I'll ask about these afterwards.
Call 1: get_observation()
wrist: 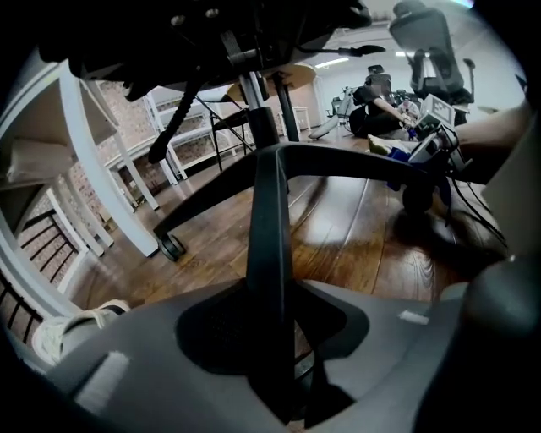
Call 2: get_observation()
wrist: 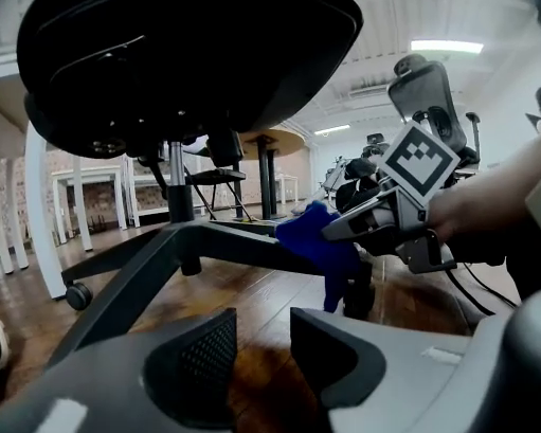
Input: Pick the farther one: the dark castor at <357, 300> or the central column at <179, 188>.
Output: The central column.
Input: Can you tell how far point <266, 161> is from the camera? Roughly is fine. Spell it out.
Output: One hundred forty-four centimetres.
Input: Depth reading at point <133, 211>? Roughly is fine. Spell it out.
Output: One hundred fifty-one centimetres.
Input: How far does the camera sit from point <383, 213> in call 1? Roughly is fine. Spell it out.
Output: Twenty-three centimetres.
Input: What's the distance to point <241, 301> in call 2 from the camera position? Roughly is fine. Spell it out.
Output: Twenty-nine centimetres.
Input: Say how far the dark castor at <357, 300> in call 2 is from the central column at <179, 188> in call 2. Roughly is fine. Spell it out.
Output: Thirty-five centimetres.
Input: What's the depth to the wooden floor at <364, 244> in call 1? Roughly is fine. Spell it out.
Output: Nineteen centimetres.
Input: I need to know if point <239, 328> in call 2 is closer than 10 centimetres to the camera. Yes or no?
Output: No.
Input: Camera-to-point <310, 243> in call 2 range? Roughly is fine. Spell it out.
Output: Twenty-three centimetres.
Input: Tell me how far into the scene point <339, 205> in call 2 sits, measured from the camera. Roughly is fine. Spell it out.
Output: One hundred fifty-three centimetres.
